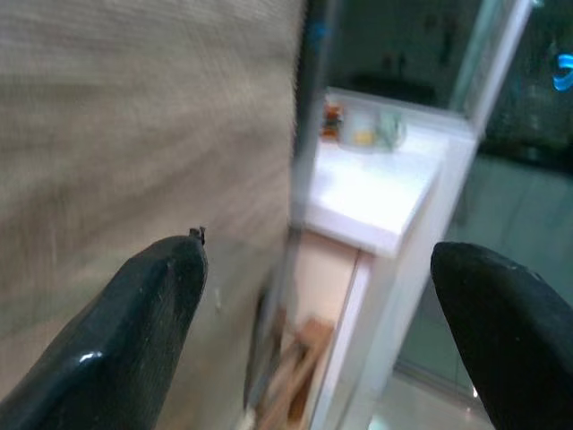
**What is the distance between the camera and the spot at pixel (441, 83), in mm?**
Roughly 928 mm.

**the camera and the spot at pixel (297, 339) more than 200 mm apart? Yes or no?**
Yes.

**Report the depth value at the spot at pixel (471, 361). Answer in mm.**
Roughly 81 mm.

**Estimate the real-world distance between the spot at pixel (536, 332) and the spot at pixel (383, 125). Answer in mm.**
Roughly 759 mm.

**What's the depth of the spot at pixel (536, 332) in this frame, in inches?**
Roughly 2.4 in.

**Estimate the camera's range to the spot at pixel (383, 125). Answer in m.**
Roughly 0.771 m.

